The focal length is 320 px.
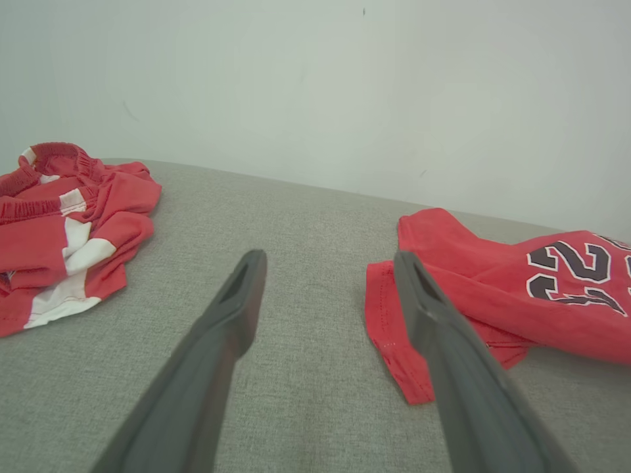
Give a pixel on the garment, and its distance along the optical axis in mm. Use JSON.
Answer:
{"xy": [555, 288], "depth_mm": 276}

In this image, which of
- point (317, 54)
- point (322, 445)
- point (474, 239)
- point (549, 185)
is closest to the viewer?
point (322, 445)

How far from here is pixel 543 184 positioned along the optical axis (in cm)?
65.7

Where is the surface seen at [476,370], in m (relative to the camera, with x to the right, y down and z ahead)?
(0.033, 0.028, 0.063)

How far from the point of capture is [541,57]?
547 millimetres

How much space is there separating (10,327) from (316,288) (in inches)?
8.34

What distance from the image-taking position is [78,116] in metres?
0.600

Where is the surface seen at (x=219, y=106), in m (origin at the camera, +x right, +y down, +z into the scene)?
(-0.178, -0.243, 0.593)

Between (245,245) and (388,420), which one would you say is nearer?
(388,420)

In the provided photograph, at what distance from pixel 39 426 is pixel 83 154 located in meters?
0.305

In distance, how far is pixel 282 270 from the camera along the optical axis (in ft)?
0.911

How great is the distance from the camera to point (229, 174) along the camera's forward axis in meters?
0.463

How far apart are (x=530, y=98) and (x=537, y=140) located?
3.46 inches

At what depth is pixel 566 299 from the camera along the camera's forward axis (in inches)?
10.35

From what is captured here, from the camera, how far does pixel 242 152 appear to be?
0.634 metres

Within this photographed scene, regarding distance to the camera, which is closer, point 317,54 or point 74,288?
point 74,288

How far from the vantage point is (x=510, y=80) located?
1.856ft

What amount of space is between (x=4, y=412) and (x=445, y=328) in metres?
0.232
